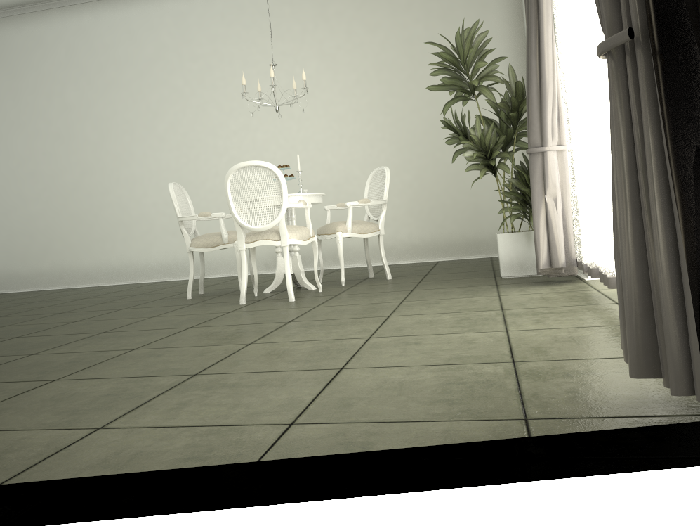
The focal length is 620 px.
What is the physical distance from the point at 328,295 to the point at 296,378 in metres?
2.58

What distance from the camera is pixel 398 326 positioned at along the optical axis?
3.13 meters

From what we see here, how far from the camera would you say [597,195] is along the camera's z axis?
3201 mm

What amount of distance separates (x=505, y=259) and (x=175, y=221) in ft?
16.0

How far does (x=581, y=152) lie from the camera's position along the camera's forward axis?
3547 mm

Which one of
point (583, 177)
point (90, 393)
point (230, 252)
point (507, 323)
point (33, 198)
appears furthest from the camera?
point (33, 198)

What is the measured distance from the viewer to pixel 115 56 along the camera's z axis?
8.26 meters

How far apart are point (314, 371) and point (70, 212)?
290 inches

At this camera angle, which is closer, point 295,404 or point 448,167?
point 295,404

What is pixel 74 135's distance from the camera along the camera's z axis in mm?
8471

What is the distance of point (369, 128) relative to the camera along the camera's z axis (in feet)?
25.0

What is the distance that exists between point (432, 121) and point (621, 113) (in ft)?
19.8

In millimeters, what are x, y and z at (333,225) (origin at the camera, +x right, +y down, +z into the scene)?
(-152, -341, 5601)

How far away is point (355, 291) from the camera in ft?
16.2

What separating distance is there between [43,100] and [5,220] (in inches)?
70.4

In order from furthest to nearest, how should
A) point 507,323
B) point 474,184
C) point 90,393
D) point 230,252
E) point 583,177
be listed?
point 230,252, point 474,184, point 583,177, point 507,323, point 90,393

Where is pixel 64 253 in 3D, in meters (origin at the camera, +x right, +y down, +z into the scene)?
(-3.95, -0.14, 8.63)

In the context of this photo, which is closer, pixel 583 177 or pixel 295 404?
pixel 295 404

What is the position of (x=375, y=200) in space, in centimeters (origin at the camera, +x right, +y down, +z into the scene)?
(24, -56, 559)

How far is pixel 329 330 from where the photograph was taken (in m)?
3.19

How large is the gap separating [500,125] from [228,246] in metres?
2.57

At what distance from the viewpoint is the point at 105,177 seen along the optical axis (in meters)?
8.42

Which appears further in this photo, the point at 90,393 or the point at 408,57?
the point at 408,57
